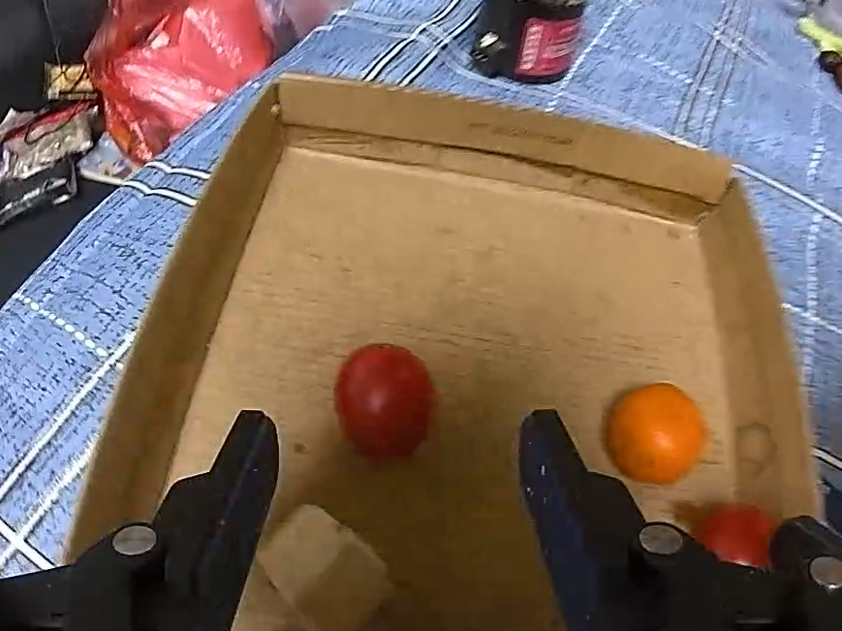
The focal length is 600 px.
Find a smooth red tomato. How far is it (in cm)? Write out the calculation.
Position in the image: (386, 389)
Edges: (384, 344), (384, 457)
Apparent size = 457 - 344 = 113 px
Actual size ≈ 3.2 cm
Distance = focal length * actual size / apparent size = 600 * 3.2 / 113 = 17.0 cm
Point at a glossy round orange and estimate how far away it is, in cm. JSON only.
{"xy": [655, 437], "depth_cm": 16.5}
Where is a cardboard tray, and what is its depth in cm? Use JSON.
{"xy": [552, 262], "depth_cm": 23.1}
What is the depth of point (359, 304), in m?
0.21
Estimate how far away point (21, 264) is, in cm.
62.5
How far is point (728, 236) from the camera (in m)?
0.23
